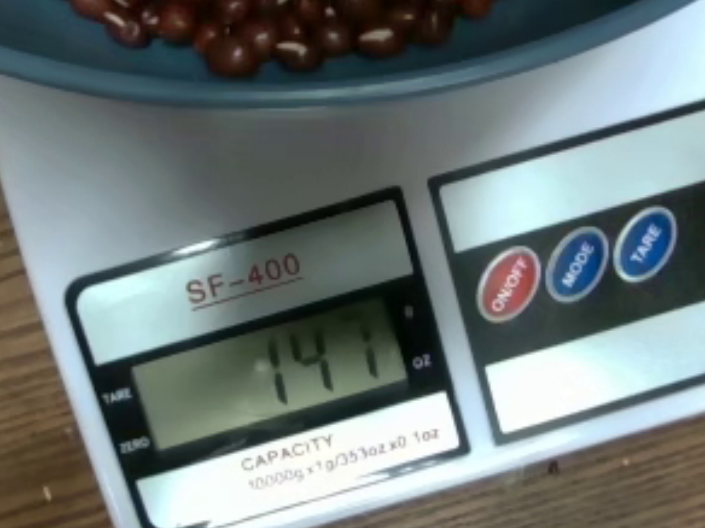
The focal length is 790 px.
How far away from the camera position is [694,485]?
0.178 metres

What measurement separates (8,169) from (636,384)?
0.132 metres

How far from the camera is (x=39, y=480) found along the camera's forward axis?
168 mm

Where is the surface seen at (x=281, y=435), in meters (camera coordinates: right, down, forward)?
(-0.014, 0.035, 0.156)

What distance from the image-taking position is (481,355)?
0.521ft

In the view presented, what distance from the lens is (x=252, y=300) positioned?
153 mm

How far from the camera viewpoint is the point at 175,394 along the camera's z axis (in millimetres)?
153

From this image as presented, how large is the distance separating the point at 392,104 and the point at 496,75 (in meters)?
0.082

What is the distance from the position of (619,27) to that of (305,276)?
89 mm

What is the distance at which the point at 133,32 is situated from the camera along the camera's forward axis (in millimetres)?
123

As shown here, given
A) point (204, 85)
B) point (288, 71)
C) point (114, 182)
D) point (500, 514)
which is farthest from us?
point (500, 514)

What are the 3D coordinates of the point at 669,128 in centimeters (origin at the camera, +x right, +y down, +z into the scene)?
(6.3, -2.7, 15.8)

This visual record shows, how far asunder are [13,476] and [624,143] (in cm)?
14.7

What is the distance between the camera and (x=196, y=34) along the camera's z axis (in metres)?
0.125

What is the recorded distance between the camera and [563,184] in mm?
157

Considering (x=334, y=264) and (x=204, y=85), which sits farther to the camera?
(x=334, y=264)

